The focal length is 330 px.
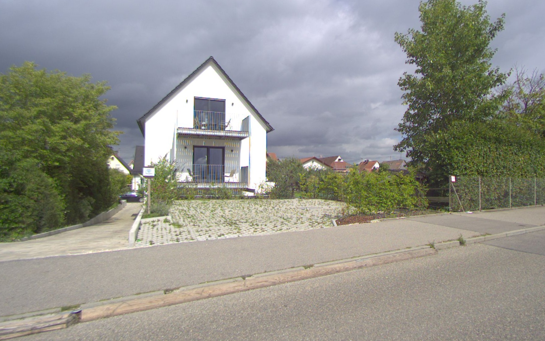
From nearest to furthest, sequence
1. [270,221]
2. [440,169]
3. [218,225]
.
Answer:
[218,225]
[270,221]
[440,169]

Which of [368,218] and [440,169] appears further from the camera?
[440,169]

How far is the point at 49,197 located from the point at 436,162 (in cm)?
1507

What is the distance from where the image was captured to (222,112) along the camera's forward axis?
20847 millimetres

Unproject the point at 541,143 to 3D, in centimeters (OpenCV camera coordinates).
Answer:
(1301, -125, 1552)

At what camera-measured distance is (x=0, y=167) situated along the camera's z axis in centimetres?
1080

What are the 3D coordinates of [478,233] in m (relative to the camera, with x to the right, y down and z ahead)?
(4.68, 1.37, 7.31)

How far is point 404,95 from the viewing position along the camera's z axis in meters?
15.1

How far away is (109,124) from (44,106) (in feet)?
12.7

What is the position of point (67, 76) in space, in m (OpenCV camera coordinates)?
(-9.31, -4.10, 15.07)

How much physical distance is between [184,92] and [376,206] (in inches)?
563

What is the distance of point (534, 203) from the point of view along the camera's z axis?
14.1 m

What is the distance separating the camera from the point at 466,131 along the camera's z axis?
40.9 ft

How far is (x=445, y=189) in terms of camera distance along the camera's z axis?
11876mm

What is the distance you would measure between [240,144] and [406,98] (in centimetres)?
1063

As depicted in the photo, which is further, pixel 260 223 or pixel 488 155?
pixel 488 155

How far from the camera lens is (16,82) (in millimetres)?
13532

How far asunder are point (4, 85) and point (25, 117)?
7.73 ft

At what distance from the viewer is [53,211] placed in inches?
546

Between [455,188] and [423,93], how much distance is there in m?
4.61

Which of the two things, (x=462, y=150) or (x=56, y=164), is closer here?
(x=462, y=150)

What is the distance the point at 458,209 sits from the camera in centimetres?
1148

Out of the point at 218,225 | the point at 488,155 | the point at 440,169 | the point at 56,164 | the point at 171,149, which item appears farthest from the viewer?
the point at 171,149
